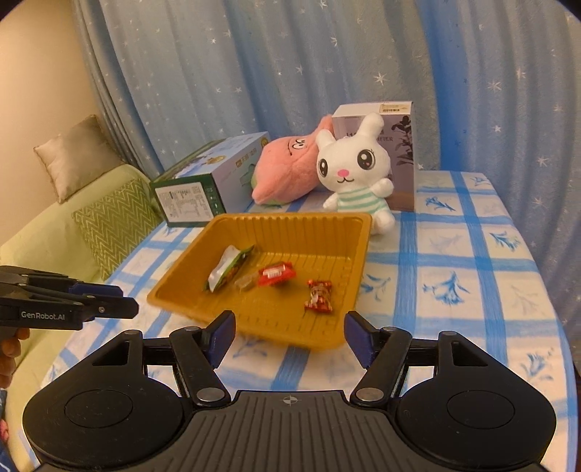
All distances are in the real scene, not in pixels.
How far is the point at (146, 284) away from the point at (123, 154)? A straight line from the point at (146, 284) to the point at (123, 154) would be 1.226 m long.
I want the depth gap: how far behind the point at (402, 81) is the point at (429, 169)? The point at (429, 169) sits deeper in the scene than the point at (402, 81), by 0.119 m.
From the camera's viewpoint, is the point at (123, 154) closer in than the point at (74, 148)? no
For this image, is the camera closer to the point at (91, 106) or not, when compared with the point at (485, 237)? no
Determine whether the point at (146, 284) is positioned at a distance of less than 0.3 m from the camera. no
